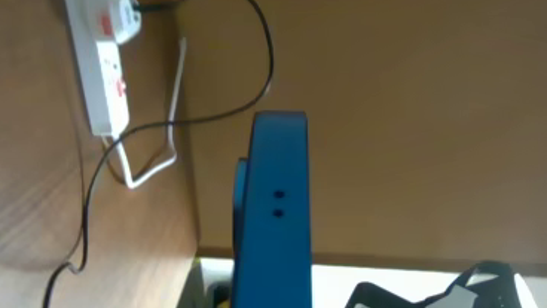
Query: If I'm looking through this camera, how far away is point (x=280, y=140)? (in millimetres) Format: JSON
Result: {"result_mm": 119}
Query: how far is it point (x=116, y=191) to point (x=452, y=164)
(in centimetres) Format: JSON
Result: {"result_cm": 61.8}
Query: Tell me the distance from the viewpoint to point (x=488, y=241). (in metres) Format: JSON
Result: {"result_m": 0.959}
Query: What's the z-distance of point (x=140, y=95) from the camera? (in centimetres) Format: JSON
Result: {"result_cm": 69.4}
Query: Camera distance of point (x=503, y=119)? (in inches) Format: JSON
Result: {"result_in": 34.3}
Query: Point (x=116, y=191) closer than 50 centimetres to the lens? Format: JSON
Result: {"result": false}
